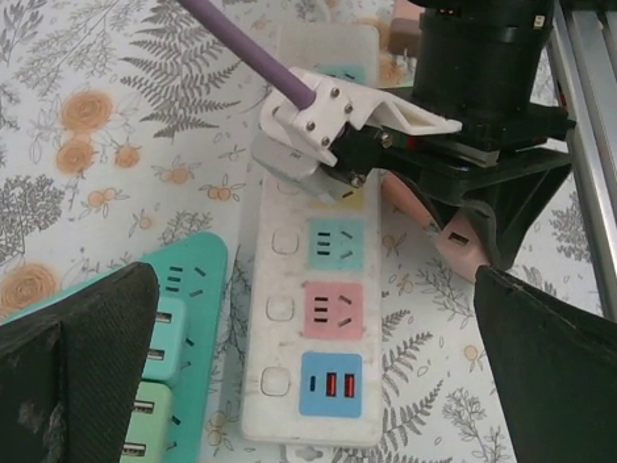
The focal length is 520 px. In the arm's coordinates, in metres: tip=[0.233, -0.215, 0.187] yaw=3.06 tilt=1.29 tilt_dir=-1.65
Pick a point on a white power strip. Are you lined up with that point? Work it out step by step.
White power strip: at (312, 374)
Going straight down, the gripper lands at: (321, 356)
Gap right in the picture ≈ -0.004 m
Gap up in the picture ≈ -0.009 m
Picture right, in the arm's axes = (cos(yaw), sin(yaw)) = (cos(3.06), sin(3.06)) = (-0.997, 0.082)
Picture up, in the arm's axes = (-sin(yaw), cos(yaw)) = (-0.082, -0.997)
Move = gap right × picture right + gap up × picture up = -0.004 × (-0.997, 0.082) + (-0.009) × (-0.082, -0.997) = (0.005, 0.009) m
Target = tip + move = (0.233, -0.215) + (0.005, 0.009) = (0.238, -0.206) m
Distance to move = √(0.005² + 0.009²) = 0.010 m
Lined up (within 0.02 m)? 0.010 < 0.02, so yes
